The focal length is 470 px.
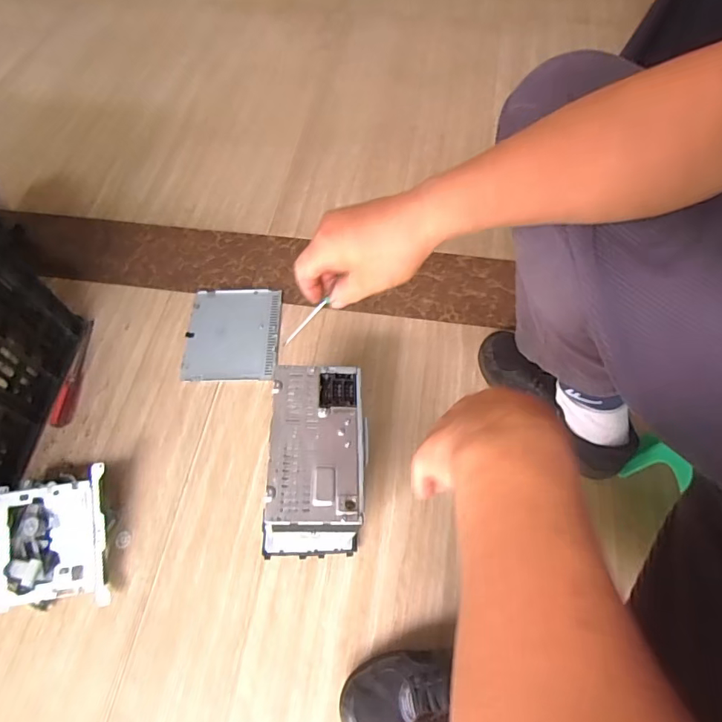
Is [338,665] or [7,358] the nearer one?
[338,665]

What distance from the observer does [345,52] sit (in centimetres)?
122.6

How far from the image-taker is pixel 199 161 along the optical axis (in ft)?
3.46

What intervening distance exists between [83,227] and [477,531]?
1.07m

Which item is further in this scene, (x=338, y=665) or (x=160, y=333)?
(x=160, y=333)

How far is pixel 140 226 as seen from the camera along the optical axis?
3.155ft

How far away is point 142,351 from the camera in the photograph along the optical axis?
82.2 cm

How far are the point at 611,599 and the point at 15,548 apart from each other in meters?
0.76

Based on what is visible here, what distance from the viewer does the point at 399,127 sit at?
3.403 ft

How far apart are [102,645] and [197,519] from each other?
19.1 centimetres

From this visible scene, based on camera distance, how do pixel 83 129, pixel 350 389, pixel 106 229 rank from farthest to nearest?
pixel 83 129, pixel 106 229, pixel 350 389

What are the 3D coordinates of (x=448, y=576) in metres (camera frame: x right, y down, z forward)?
(0.115, 0.285, 0.623)

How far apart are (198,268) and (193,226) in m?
0.11

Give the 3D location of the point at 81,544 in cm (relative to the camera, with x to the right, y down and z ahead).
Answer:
(-37.7, 24.8, 63.6)

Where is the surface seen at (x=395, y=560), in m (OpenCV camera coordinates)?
(0.047, 0.269, 0.636)

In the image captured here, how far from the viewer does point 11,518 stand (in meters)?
0.64

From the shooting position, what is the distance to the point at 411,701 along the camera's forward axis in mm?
521

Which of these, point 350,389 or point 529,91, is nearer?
point 529,91

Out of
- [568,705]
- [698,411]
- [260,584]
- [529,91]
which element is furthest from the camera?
[260,584]

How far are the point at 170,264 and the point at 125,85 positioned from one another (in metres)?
0.65

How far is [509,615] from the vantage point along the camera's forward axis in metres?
0.17

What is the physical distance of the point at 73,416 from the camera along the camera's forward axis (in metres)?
0.77

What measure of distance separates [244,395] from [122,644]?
1.219 feet
